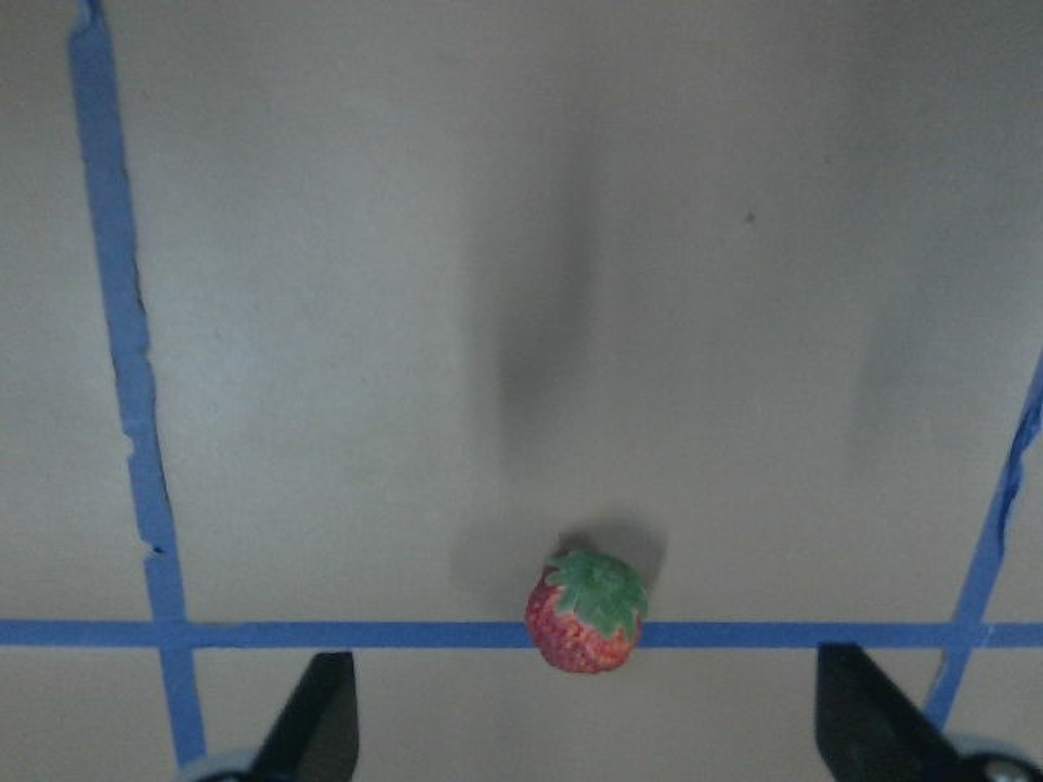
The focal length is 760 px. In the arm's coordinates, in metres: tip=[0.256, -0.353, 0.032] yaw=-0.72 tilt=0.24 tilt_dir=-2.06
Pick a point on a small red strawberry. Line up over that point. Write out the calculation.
Small red strawberry: pixel (589, 603)
Where the gripper would land: (558, 539)
Error right in the picture ≈ 0.008 m
Error up in the picture ≈ -0.012 m
Picture right, in the arm's axes = (cos(yaw), sin(yaw)) = (cos(-0.72), sin(-0.72)) = (0.752, -0.659)
Picture up, in the arm's axes = (-sin(yaw), cos(yaw)) = (0.659, 0.752)
Move = error right × picture right + error up × picture up = 0.008 × (0.752, -0.659) + (-0.012) × (0.659, 0.752) = (-0.002, -0.014) m
New position = tip + move = (0.256, -0.353) + (-0.002, -0.014) = (0.254, -0.367) m
Length of the move = √((-0.002)² + (-0.014)²) = 0.014 m
Lined up before moving (within 0.02 m)? 0.014 < 0.02, so yes
